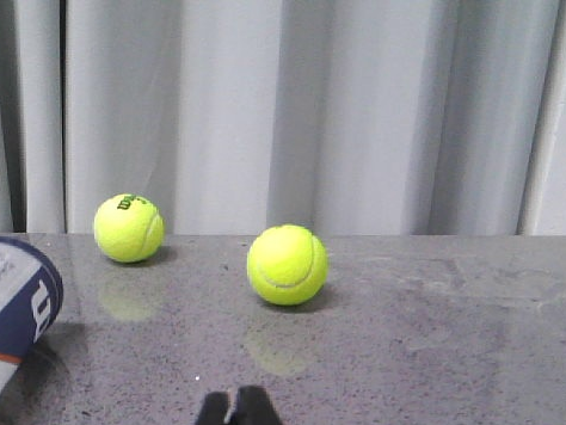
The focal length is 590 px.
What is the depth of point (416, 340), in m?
0.437
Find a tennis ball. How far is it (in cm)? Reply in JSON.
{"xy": [287, 265], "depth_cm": 45.6}
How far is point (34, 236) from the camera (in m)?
0.651
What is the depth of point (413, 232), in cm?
68.9
